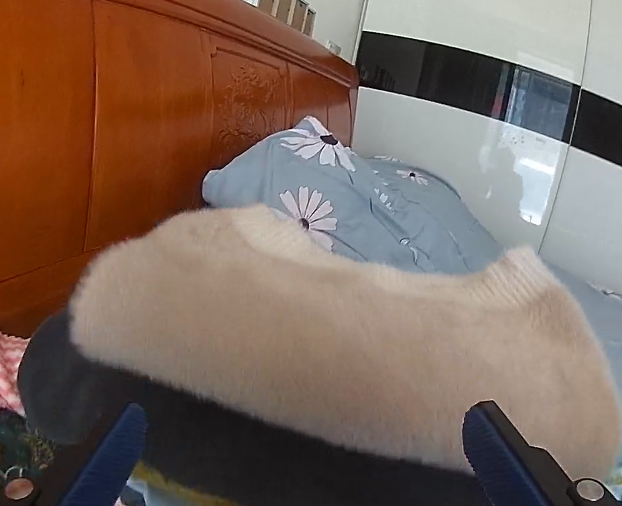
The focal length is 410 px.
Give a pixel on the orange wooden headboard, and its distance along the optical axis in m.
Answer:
[24, 133], 0.399 m

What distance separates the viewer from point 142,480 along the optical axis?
0.236 metres

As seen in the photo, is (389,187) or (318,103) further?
(318,103)

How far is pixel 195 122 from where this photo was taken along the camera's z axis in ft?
2.348

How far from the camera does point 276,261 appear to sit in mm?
252

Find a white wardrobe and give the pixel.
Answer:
[561, 11]

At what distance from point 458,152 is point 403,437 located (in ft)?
6.046

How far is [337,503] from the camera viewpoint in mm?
184

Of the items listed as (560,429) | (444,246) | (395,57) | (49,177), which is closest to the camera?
(560,429)

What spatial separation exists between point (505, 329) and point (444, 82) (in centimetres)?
182.0

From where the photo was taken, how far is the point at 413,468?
0.609 ft

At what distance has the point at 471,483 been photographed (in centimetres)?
18.4

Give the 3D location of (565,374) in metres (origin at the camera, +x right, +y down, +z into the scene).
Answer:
(0.144, 0.066, 0.192)

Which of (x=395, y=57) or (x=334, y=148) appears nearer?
(x=334, y=148)

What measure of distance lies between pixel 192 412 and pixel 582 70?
2078 mm

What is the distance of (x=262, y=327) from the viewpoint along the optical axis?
0.188 meters

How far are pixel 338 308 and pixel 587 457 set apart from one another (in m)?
0.163

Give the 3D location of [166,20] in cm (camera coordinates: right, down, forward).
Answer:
(-24.6, -41.0, 60.3)

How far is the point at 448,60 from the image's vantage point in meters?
1.724
